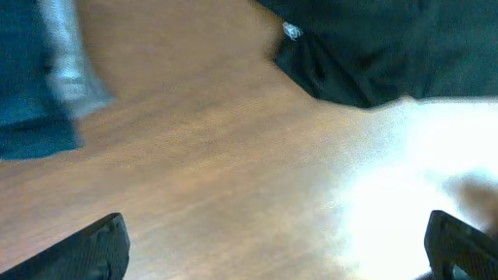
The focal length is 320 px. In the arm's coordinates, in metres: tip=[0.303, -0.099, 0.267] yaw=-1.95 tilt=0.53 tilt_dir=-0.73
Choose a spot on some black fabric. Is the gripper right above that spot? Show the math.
Black fabric: at (19, 126)
Spot straight below the gripper: (229, 154)
Error right in the image ≈ -0.175 m
Error up in the image ≈ 0.029 m
Image right, in the arm's axes = (cos(yaw), sin(yaw)) = (cos(-1.95), sin(-1.95)) = (-0.370, -0.929)
Image up, in the arm's axes = (-sin(yaw), cos(yaw)) = (0.929, -0.370)
Move = error right × image right + error up × image up = -0.175 × (-0.370, -0.929) + 0.029 × (0.929, -0.370) = (0.092, 0.152) m
New position = tip + move = (0.303, -0.099) + (0.092, 0.152) = (0.395, 0.053) m
Distance to move = √(0.092² + 0.152²) = 0.178 m
Lined up (within 0.02 m)? 0.178 ≥ 0.02, so no
